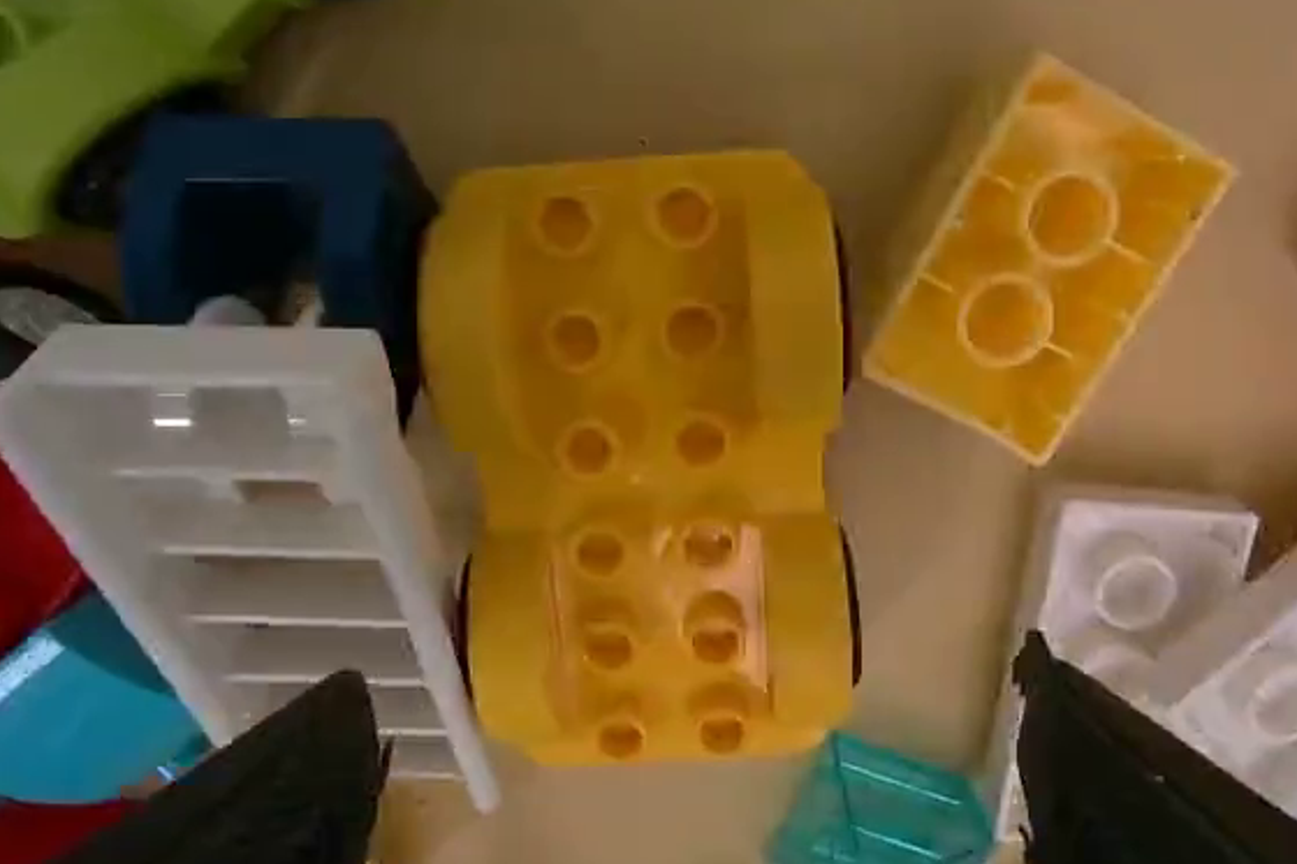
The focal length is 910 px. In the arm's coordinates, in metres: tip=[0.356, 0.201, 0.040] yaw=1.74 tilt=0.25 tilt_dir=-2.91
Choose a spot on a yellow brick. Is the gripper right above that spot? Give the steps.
Yellow brick: at (1048, 260)
Where the gripper would land: (703, 561)
Gap right in the picture ~ 0.048 m
Gap up in the picture ~ 0.045 m
Picture right, in the arm's axes = (cos(yaw), sin(yaw)) = (cos(1.74), sin(1.74)) = (-0.168, 0.986)
Picture up, in the arm's axes = (-sin(yaw), cos(yaw)) = (-0.986, -0.168)
Move = gap right * picture right + gap up * picture up = 0.048 * (-0.168, 0.986) + 0.045 * (-0.986, -0.168) = (-0.052, 0.040) m
Goal = tip + move = (0.356, 0.201) + (-0.052, 0.040) = (0.304, 0.241) m
Length of the move = sqrt((-0.052)**2 + 0.040**2) = 0.066 m
Lined up (within 0.02 m)? 0.066 >= 0.02, so no
